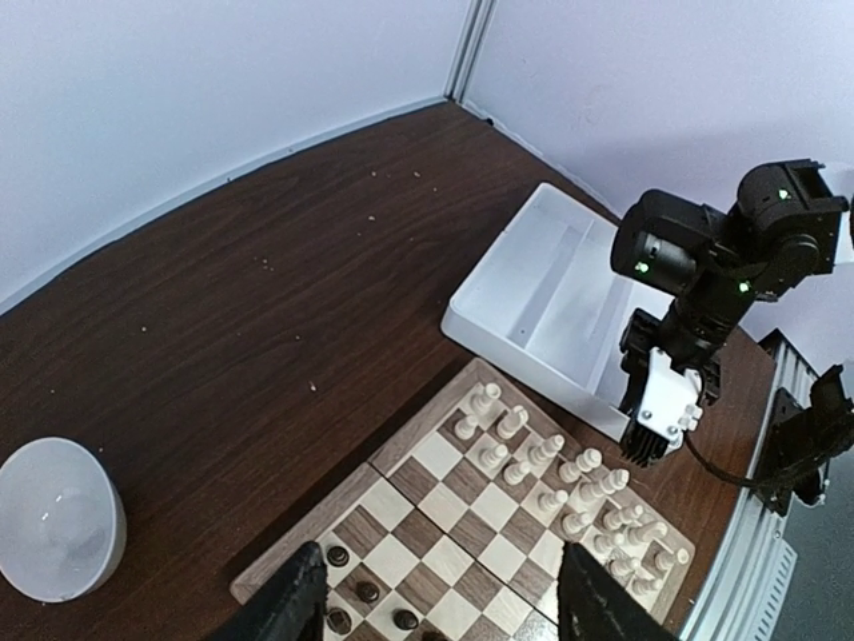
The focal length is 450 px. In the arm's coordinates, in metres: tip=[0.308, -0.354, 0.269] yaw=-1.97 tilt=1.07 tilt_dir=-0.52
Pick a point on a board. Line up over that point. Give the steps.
Board: pixel (429, 490)
Spot straight below the gripper: (369, 599)
Gap right in the image ~ 0.041 m
Gap up in the image ~ 0.087 m
Image right, in the arm's axes = (cos(yaw), sin(yaw)) = (cos(-1.97), sin(-1.97)) = (-0.389, -0.921)
Image up, in the arm's axes = (-sin(yaw), cos(yaw)) = (0.921, -0.389)
Move = gap right * image right + gap up * image up = 0.041 * (-0.389, -0.921) + 0.087 * (0.921, -0.389) = (0.064, -0.072) m
Target = tip + move = (0.308, -0.354) + (0.064, -0.072) = (0.372, -0.426) m
Distance to move = sqrt(0.064**2 + (-0.072)**2) = 0.096 m
Lined up to begin with (within 0.02 m)? 0.096 >= 0.02, so no
